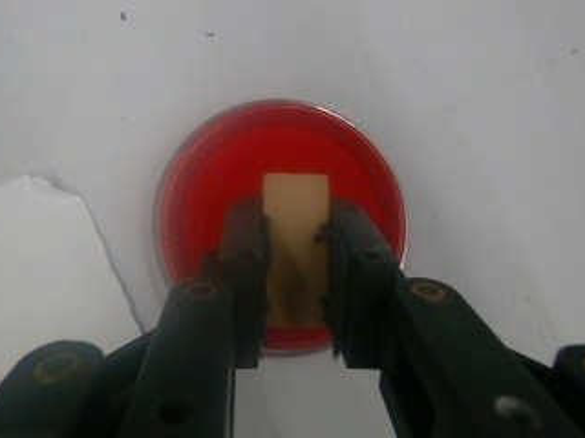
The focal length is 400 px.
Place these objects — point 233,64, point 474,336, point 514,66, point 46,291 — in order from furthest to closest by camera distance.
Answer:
point 514,66
point 233,64
point 46,291
point 474,336

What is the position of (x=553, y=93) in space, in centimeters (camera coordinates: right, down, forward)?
(10.1, -4.9, 16.3)

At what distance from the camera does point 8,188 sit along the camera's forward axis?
0.395 ft

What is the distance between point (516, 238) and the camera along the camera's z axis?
15.2 cm

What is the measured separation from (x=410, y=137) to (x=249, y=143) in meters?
0.062

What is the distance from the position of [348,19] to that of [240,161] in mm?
73

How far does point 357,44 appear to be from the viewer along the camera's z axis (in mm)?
150

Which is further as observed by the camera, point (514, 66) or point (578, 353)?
point (514, 66)

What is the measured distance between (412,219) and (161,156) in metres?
0.090

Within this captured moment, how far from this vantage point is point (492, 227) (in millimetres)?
151

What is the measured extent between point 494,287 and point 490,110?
67 millimetres

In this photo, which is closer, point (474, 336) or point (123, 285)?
point (474, 336)

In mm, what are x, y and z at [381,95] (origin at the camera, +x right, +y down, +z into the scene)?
(32, -45, 149)

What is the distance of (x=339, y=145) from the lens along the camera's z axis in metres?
0.129

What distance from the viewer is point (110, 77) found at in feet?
0.431

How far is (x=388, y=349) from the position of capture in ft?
0.251

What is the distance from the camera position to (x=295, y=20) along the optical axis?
0.147 meters

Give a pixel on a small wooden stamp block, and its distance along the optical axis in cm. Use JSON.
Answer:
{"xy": [295, 234], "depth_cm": 9.3}
